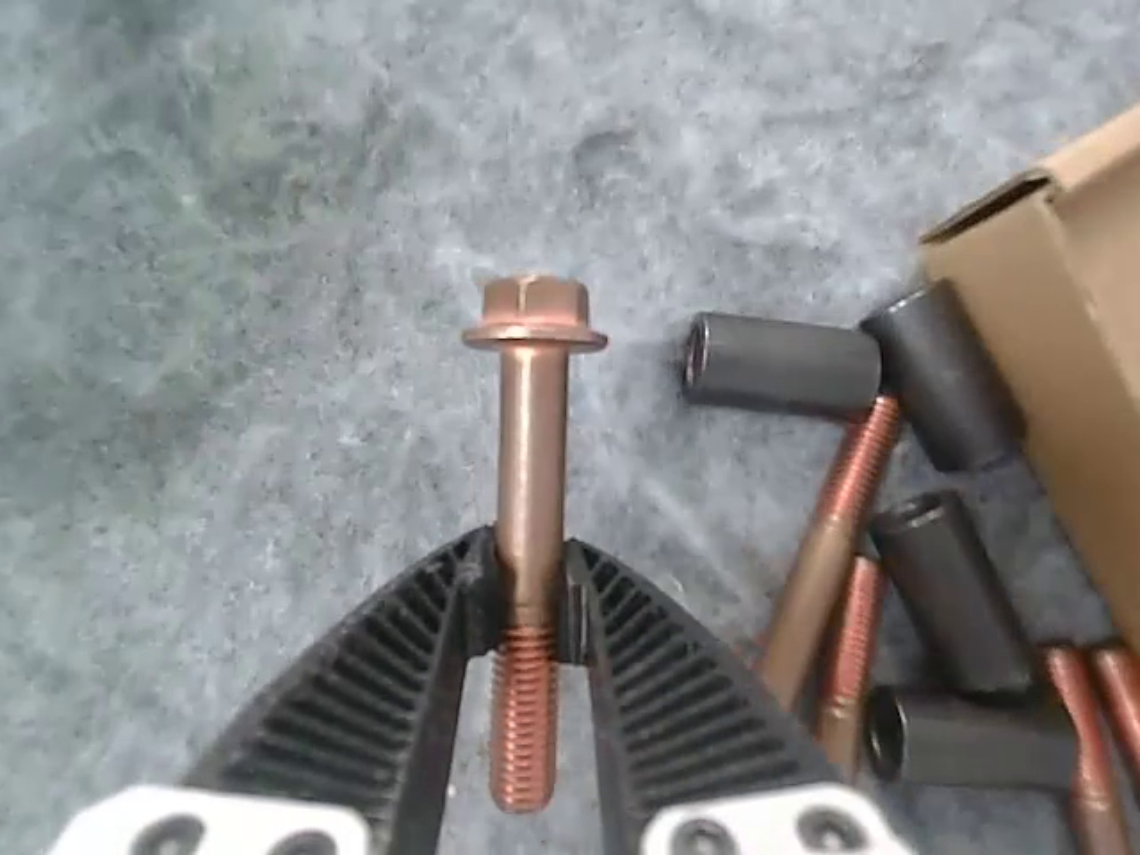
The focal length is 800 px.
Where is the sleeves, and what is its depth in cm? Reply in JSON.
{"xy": [781, 366], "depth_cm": 16.3}
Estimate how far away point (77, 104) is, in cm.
16.5
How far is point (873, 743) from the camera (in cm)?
15.6
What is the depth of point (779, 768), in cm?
8.4
